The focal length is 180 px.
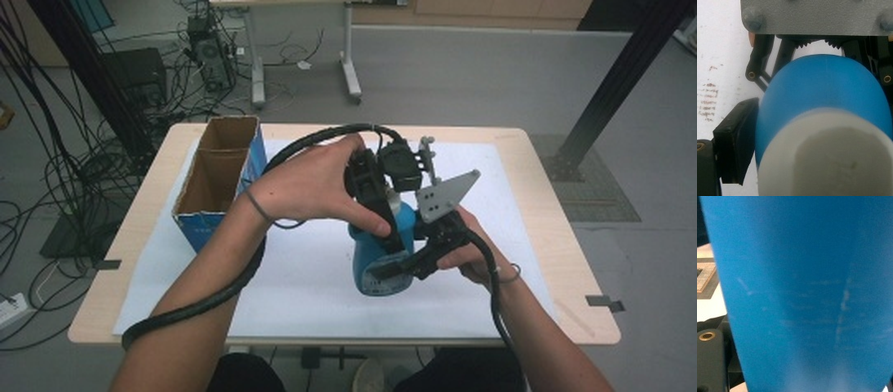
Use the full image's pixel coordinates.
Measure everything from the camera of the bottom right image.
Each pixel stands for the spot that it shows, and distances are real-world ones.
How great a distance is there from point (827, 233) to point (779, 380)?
5.1 centimetres

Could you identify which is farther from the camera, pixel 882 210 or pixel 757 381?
pixel 757 381

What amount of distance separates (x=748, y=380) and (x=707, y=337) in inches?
1.05

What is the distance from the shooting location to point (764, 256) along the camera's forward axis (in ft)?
0.119

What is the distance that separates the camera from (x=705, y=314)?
138.2cm

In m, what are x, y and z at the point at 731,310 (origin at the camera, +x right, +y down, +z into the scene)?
(-0.018, 0.005, 0.048)

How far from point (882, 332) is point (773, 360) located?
3.3 cm

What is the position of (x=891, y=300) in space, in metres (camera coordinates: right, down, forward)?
(0.023, 0.002, 0.044)

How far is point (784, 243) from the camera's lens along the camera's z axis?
0.113 feet

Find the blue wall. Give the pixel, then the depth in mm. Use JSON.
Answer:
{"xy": [822, 289], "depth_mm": 40}

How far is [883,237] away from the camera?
3.5 centimetres

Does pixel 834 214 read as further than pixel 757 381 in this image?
No

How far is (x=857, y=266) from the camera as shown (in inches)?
1.47

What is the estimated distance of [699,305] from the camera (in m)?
1.453

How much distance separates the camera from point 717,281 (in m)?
1.696

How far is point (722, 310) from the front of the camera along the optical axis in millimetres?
1399

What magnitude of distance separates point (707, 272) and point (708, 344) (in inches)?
77.46
